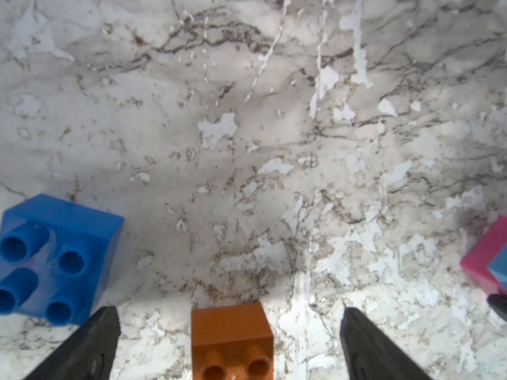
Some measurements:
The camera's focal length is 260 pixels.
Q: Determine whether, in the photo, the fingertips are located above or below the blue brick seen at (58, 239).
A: below
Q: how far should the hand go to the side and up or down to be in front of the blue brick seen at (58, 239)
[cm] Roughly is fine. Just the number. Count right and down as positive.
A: -6, -3
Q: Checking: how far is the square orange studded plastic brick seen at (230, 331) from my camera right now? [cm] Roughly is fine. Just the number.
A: 10
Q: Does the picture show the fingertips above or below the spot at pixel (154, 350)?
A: above
